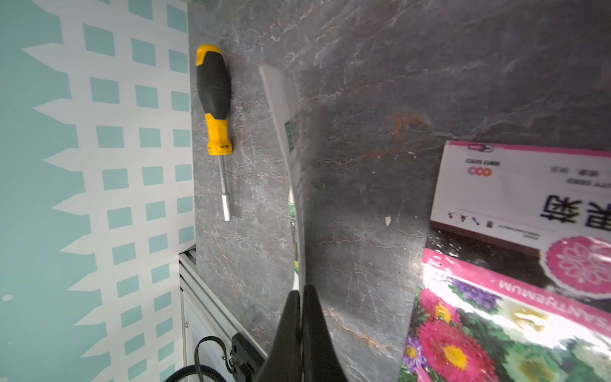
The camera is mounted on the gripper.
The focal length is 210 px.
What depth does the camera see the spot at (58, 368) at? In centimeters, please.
Estimated at 33.2 centimeters.
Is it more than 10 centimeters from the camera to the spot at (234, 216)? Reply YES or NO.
YES
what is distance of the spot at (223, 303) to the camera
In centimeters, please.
Looks like 32.0 centimeters.
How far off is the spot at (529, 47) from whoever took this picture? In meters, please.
0.091 meters or so.
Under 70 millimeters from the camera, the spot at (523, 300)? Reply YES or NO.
NO
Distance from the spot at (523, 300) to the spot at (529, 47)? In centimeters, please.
That's roughly 10.6 centimeters.
